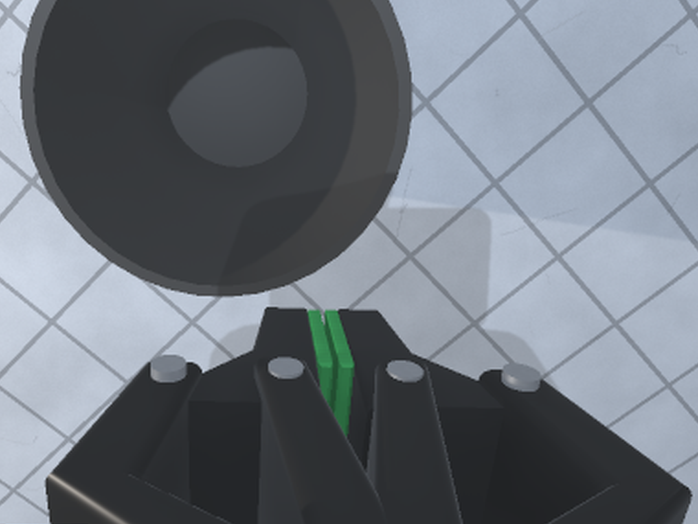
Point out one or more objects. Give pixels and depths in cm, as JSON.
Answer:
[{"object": "cup", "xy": [215, 92], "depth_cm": 21.0}]

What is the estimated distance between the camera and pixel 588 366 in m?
0.282

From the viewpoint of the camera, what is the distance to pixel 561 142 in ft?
0.796

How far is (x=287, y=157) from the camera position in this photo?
21.0cm

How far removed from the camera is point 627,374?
28.7cm

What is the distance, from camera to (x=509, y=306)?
0.265 m

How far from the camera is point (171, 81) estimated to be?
0.675ft

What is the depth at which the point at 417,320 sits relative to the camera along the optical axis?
26.1cm
